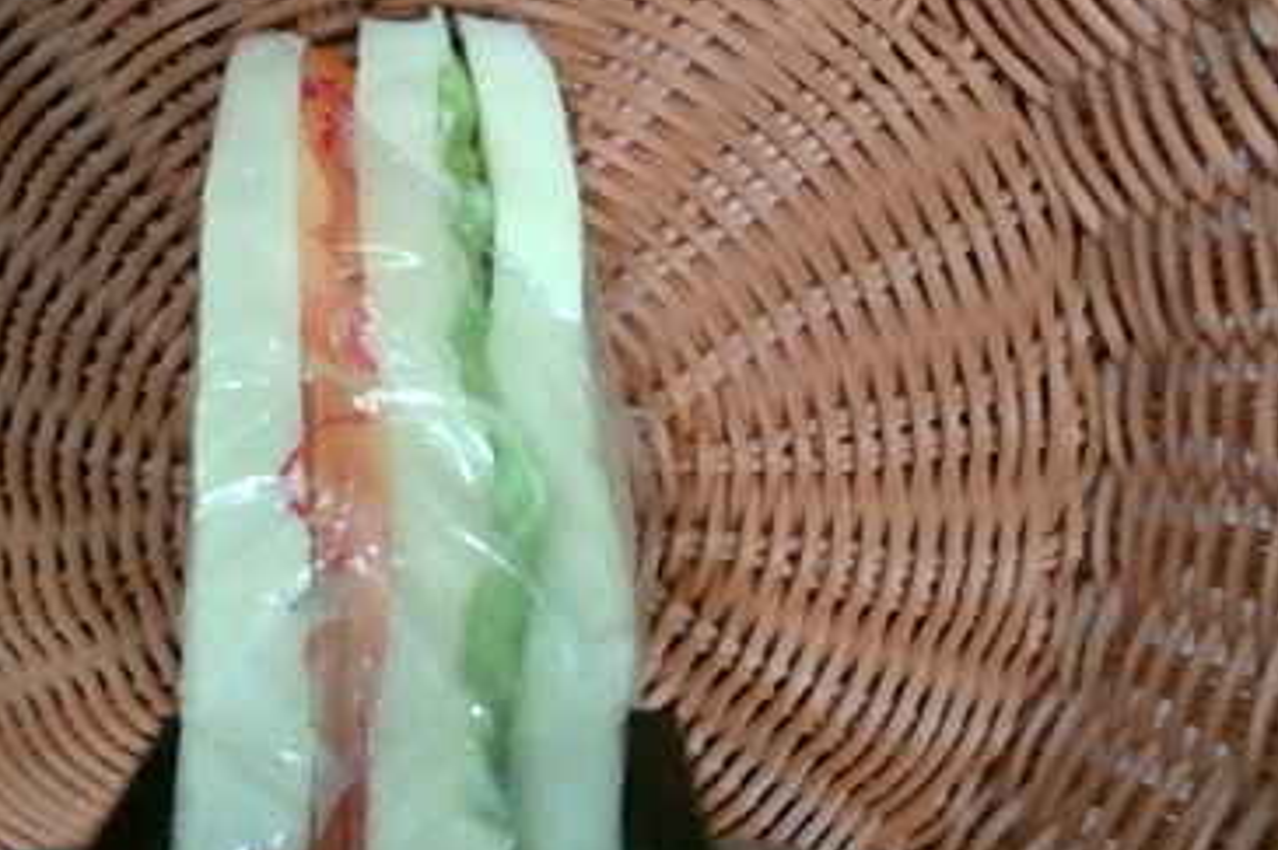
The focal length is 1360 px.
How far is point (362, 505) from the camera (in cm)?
15.1
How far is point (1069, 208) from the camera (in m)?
0.215
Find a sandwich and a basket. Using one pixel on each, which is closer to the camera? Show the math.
Sandwich: at (411, 624), depth ≈ 14.5 cm
Basket: at (1041, 309), depth ≈ 21.9 cm
Compare the depths: 14.5 < 21.9
Closer to the camera: sandwich
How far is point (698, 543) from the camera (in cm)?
22.8
